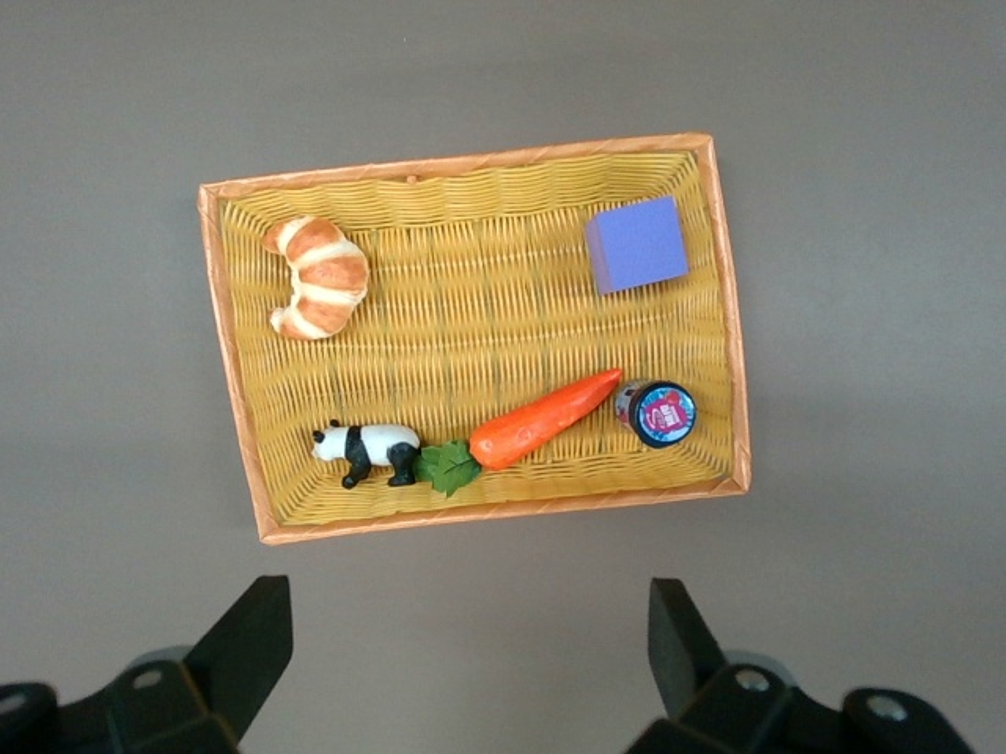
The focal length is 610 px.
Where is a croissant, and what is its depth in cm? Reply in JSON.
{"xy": [330, 274], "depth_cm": 48.1}
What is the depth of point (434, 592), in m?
0.546
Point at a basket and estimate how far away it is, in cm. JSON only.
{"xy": [483, 314], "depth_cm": 52.7}
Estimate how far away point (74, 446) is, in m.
0.531
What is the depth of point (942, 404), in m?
0.547
